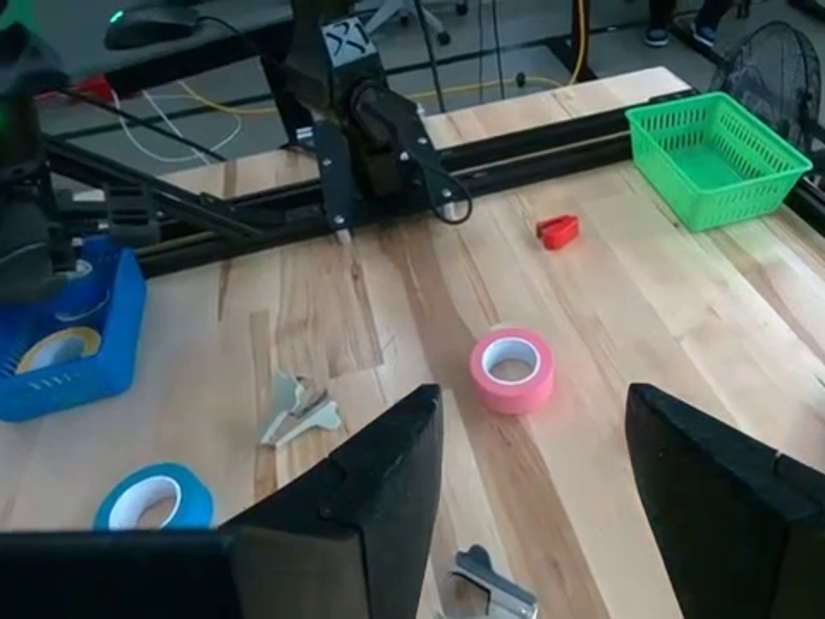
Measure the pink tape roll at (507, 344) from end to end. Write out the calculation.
Physical size ≈ 6.4 cm
Opposite edges: (512, 329), (512, 413)
Apparent size = 413 - 329 = 84 px
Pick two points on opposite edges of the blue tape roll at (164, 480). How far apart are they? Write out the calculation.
Physical size ≈ 6.3 cm
Opposite edges: (106, 497), (209, 494)
Apparent size = √((209 - 106)² + (497 - 494)²) = 103 px
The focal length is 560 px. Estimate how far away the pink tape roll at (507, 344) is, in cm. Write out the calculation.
Distance from the camera = focal length × physical size / apparent size = 560 × 6.4 / 84 = 42.7 cm
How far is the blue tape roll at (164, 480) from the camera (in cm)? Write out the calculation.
Distance from the camera = focal length × physical size / apparent size = 560 × 6.3 / 103 = 34.3 cm
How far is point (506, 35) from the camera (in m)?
2.92
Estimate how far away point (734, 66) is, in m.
1.45
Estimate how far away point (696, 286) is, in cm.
47.8
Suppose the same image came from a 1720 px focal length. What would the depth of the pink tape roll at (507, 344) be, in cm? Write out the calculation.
Distance from the camera = focal length × physical size / apparent size = 1720 × 6.4 / 84 = 131.0 cm
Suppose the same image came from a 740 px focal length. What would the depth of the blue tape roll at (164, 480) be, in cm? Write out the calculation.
Distance from the camera = focal length × physical size / apparent size = 740 × 6.3 / 103 = 45.3 cm
